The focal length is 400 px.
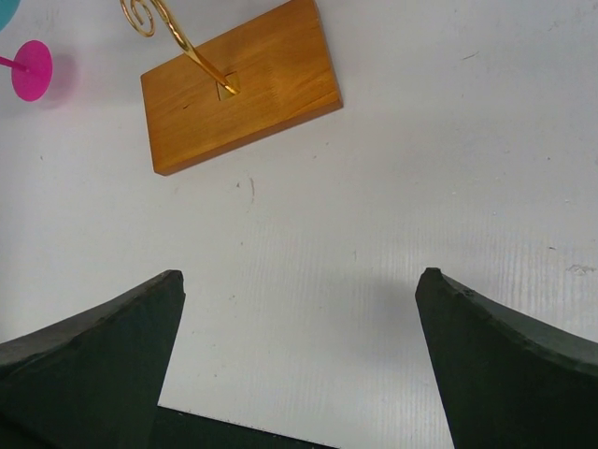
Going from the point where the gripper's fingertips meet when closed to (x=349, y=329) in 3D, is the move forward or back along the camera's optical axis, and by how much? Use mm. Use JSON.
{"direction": "forward", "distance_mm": 208}

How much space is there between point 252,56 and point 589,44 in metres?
0.293

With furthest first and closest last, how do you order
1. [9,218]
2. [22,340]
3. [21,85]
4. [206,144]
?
[9,218] > [21,85] > [206,144] > [22,340]

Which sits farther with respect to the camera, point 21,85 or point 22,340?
point 21,85

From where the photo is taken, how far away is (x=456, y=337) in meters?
0.111

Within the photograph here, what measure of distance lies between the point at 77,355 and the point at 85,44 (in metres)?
0.576

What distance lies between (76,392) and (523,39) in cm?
39.4

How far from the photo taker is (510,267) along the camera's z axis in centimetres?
31.7

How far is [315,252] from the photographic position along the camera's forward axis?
379 millimetres

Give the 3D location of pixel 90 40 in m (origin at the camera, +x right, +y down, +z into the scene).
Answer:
(-0.274, -0.241, 0.531)

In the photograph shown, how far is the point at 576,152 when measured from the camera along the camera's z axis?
1.017 feet

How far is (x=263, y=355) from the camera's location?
384 millimetres

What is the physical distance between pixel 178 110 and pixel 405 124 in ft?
0.782

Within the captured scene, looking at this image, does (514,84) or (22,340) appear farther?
(514,84)

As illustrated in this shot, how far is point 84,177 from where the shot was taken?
502 millimetres

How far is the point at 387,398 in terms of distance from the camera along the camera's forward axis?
0.338m

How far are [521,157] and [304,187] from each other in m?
0.189

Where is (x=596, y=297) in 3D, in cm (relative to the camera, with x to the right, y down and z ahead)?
(22.1, 5.5, 29.4)

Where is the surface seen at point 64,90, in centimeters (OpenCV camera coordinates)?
(-31.2, -17.8, 53.7)

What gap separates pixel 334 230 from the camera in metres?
0.374

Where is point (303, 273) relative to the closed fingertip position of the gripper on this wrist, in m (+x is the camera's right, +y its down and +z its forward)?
(0.003, 0.027, 0.231)

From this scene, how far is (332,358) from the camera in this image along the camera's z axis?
36.0 cm

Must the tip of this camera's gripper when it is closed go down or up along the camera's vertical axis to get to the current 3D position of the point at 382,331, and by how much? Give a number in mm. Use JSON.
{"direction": "down", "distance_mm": 73}

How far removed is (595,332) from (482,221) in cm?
11.3

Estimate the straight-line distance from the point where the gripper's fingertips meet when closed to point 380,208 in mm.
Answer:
226

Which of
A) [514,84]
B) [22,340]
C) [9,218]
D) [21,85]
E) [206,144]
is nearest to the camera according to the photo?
[22,340]

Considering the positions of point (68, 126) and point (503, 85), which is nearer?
point (503, 85)
